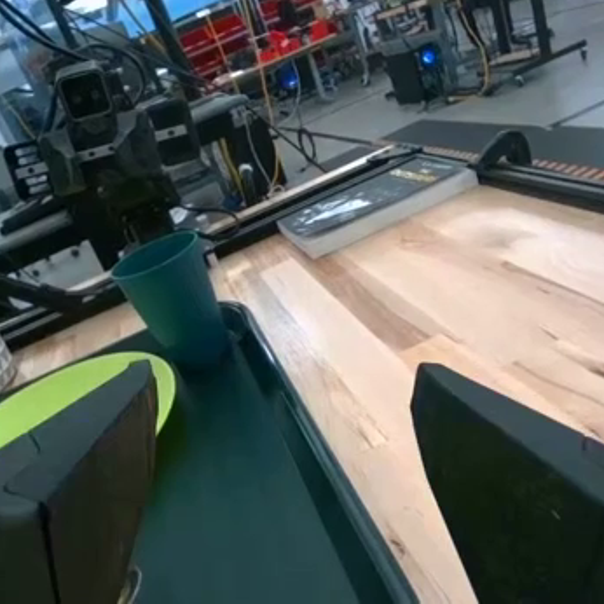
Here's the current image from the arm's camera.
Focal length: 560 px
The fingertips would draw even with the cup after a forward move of 33.9 cm.
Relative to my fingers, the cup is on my left.
